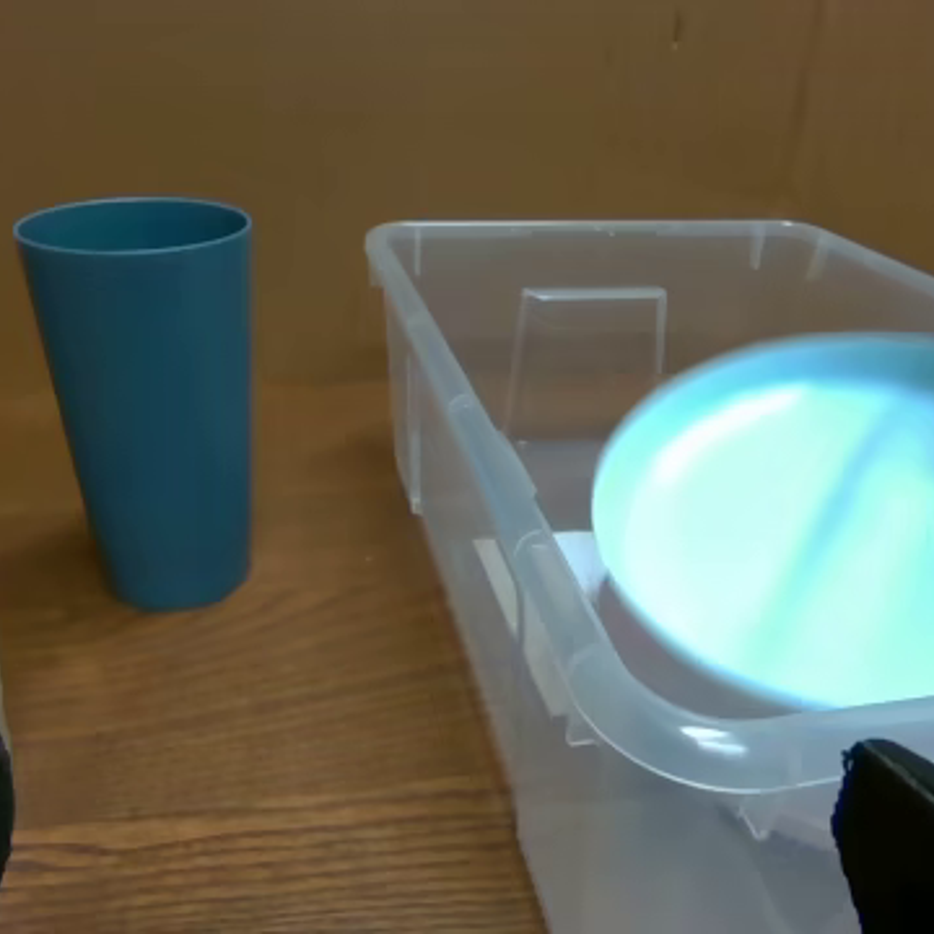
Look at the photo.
[INFO] fingertip offset to the container located at (x=668, y=828): Right: 5.1 centimetres, then down: 7.4 centimetres, then forward: 5.5 centimetres.
